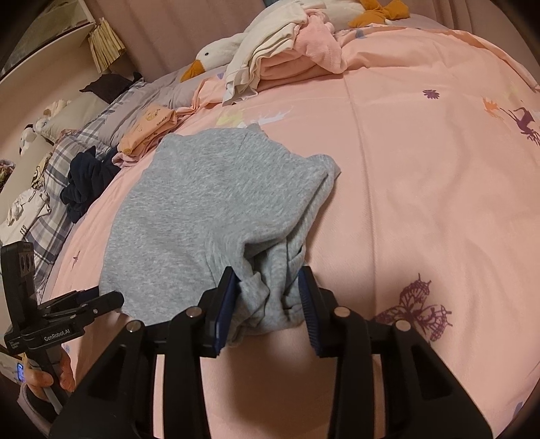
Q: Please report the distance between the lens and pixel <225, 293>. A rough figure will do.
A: 9 cm
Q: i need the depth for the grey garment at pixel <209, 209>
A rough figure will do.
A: 16 cm
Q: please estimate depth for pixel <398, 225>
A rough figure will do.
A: 12 cm
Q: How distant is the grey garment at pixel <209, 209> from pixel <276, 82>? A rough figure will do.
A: 36 cm
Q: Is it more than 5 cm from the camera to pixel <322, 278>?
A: Yep
